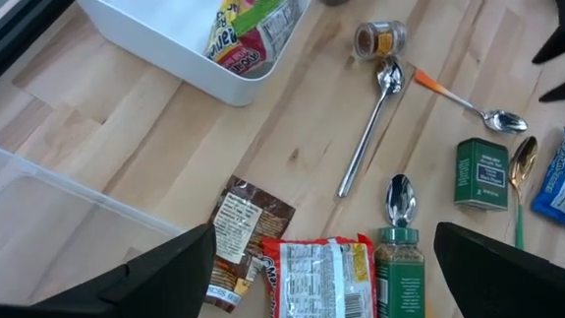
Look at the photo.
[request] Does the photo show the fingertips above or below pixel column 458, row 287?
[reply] above
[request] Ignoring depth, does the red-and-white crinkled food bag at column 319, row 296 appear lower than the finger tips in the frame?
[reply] yes
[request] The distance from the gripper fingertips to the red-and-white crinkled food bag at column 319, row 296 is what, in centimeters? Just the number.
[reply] 21.5
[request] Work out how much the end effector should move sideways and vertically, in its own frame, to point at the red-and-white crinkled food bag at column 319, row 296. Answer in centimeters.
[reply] right 1.1, down 15.3
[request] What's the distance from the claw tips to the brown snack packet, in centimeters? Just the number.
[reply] 22.0
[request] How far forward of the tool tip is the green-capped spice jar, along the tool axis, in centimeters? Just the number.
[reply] 17.1
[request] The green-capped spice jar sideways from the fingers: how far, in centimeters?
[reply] right 9.5
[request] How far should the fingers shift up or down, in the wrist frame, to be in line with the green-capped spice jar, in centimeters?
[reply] down 15.0
